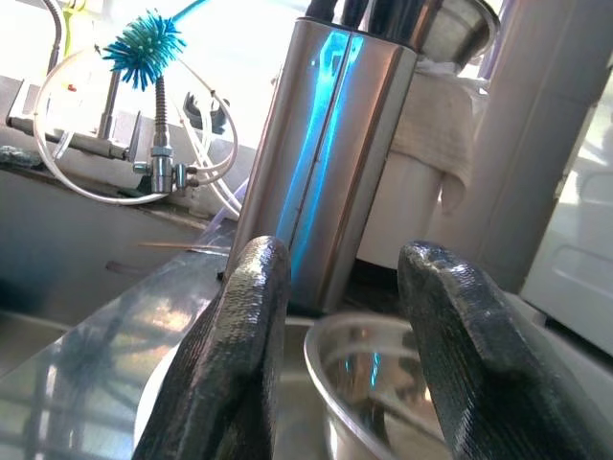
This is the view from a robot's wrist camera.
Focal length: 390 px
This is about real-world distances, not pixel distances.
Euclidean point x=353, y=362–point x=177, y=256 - 25.0 cm
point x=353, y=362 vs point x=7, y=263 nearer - point x=353, y=362
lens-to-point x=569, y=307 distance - 40.2 cm
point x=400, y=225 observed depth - 47.7 cm
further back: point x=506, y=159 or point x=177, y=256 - point x=506, y=159
